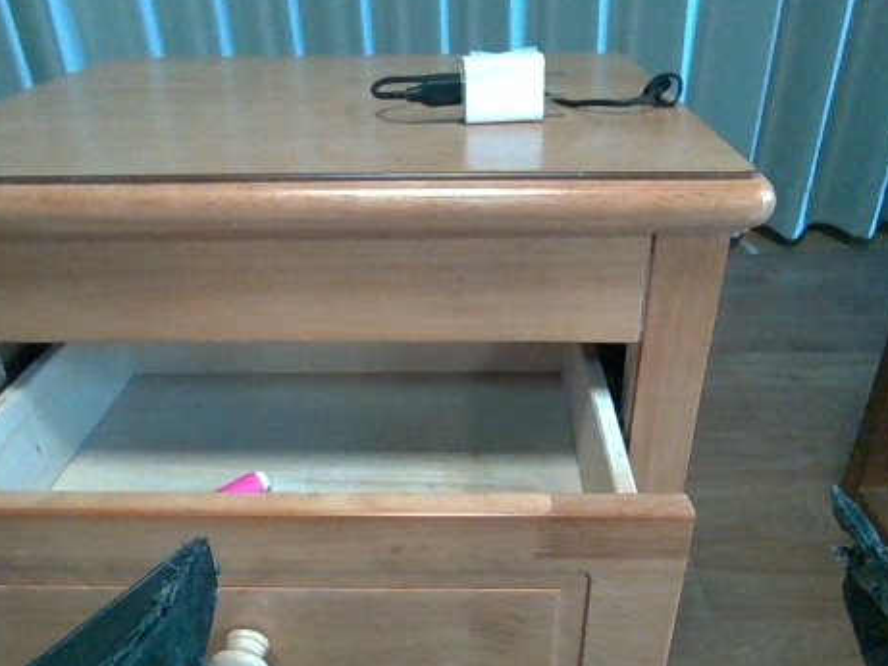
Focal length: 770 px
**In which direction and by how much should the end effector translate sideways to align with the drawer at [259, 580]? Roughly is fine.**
left by 9 centimeters

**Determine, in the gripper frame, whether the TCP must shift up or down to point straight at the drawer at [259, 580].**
down

